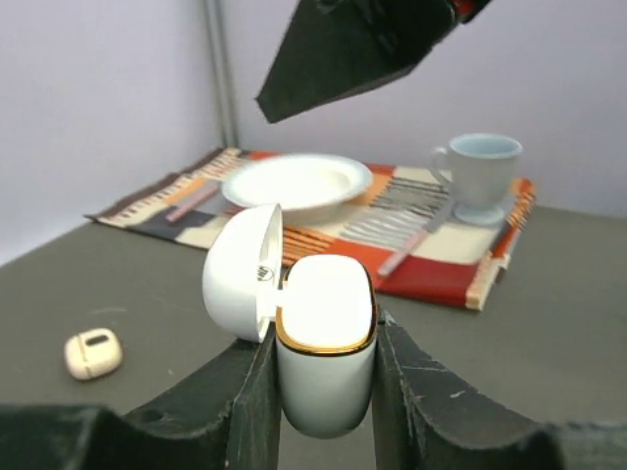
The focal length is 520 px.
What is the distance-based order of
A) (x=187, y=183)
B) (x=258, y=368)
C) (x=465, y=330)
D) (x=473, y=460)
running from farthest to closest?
(x=187, y=183), (x=465, y=330), (x=258, y=368), (x=473, y=460)

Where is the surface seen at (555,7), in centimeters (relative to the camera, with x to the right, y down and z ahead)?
(30.6, -28.8, 64.8)

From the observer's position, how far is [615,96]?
655mm

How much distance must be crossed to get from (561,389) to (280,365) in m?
0.370

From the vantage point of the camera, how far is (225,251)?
0.114 m

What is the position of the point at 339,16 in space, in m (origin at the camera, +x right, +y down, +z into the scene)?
(0.012, -0.101, 0.239)

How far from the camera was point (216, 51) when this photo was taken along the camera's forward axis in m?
0.923

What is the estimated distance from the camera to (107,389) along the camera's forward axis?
0.433 meters

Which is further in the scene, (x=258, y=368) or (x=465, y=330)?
(x=465, y=330)

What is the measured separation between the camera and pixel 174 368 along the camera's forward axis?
17.81 inches

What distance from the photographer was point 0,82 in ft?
2.067

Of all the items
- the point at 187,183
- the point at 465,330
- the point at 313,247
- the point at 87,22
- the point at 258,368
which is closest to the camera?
the point at 258,368

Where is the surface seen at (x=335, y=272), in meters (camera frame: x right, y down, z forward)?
(0.006, 0.009, 0.127)

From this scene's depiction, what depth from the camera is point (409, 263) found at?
57.9 cm

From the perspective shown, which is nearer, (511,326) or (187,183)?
(511,326)

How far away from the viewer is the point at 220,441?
61mm

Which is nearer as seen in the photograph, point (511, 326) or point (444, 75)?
point (511, 326)

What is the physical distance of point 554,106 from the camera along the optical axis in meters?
0.692

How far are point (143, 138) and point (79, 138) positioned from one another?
118 mm

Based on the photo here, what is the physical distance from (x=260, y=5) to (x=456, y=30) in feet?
1.092

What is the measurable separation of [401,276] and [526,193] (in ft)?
0.885

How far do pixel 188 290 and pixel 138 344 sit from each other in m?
0.093

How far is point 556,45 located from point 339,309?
682 mm
